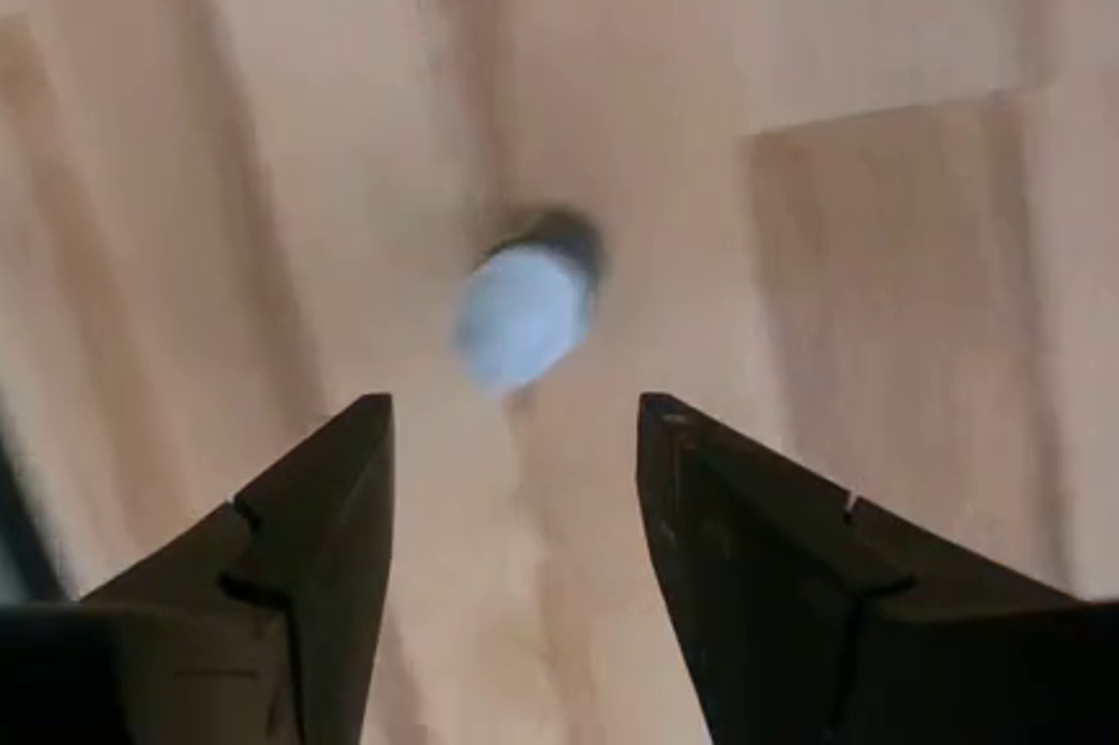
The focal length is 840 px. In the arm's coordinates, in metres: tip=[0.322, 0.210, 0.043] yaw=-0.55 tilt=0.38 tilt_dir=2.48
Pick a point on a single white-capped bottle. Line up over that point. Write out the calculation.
Single white-capped bottle: at (524, 305)
Where the gripper would land: (550, 380)
Gap right in the picture ≈ -0.003 m
Gap up in the picture ≈ 0.012 m
Picture right, in the arm's axes = (cos(yaw), sin(yaw)) = (cos(-0.55), sin(-0.55)) = (0.853, -0.523)
Picture up, in the arm's axes = (-sin(yaw), cos(yaw)) = (0.523, 0.853)
Move = gap right × picture right + gap up × picture up = -0.003 × (0.853, -0.523) + 0.012 × (0.523, 0.853) = (0.004, 0.012) m
Target = tip + move = (0.322, 0.210) + (0.004, 0.012) = (0.326, 0.222) m
Distance to move = √(0.004² + 0.012²) = 0.013 m
Lined up to begin with (within 0.02 m)? 0.013 < 0.02, so yes
